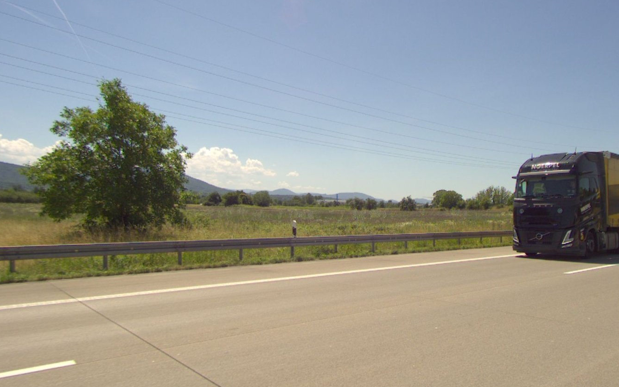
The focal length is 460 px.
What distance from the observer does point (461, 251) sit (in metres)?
18.7

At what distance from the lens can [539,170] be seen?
1701 centimetres

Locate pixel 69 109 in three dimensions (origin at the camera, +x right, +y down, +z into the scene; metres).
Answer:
(-12.21, -4.08, 24.04)

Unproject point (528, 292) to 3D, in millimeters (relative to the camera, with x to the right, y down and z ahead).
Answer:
(4200, 1824, 8602)

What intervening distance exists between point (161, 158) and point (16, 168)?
637 cm

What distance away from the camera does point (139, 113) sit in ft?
78.4

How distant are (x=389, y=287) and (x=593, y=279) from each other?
17.1 feet

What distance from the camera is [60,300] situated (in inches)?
313

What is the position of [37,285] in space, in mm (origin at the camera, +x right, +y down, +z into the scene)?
(-5648, 1855, 9679)

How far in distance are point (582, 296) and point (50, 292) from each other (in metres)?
9.94

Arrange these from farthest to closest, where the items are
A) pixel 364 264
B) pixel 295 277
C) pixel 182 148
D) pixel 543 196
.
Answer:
1. pixel 182 148
2. pixel 543 196
3. pixel 364 264
4. pixel 295 277

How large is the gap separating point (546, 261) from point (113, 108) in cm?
2045

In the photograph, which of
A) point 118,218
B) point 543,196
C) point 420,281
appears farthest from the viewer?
point 118,218

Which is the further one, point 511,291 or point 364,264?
point 364,264

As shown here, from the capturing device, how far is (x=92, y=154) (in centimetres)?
2319

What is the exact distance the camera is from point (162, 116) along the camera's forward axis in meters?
26.1

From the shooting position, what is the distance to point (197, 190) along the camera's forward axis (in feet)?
84.7

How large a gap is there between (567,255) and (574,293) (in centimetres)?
939

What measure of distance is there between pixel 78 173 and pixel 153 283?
1518 cm

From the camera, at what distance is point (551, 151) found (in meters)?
17.3

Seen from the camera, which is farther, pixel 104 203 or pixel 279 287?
pixel 104 203

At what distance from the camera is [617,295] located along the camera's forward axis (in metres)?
8.29

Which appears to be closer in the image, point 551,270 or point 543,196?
point 551,270
